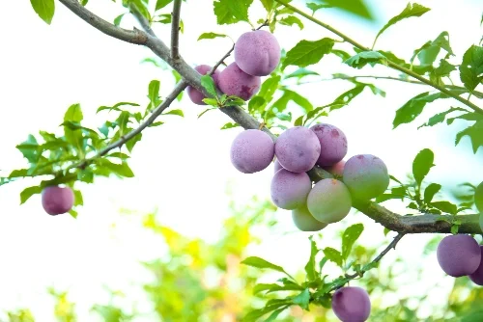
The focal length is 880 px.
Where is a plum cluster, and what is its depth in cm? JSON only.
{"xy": [300, 162], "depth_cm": 78.3}
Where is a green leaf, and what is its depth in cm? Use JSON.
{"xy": [308, 52], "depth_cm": 85.0}
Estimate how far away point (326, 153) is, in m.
0.82
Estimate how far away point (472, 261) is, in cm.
82.5
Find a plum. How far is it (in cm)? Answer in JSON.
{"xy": [257, 52], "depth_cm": 85.3}
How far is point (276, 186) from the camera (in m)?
0.81
